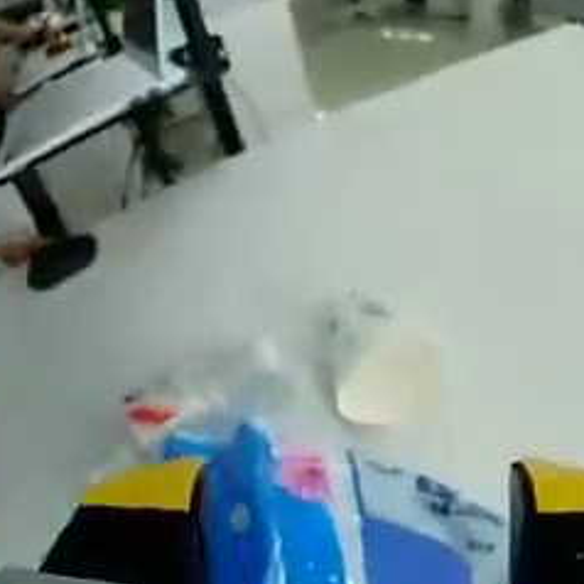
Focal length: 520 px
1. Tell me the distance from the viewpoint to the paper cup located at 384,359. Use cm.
30.0 centimeters.
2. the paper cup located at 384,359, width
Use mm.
67 millimeters.
